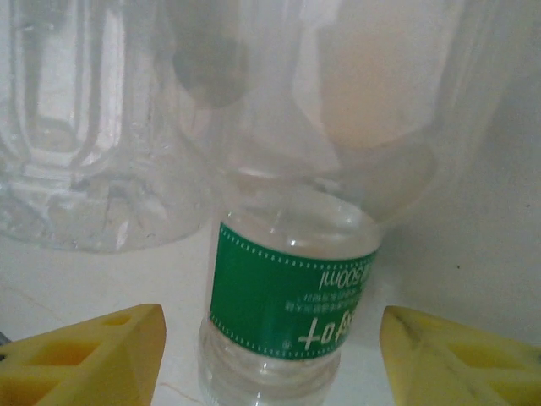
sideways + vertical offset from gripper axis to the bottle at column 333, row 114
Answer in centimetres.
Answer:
1.8 cm right and 5.1 cm up
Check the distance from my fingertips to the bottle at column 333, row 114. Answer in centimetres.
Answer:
6.4 cm
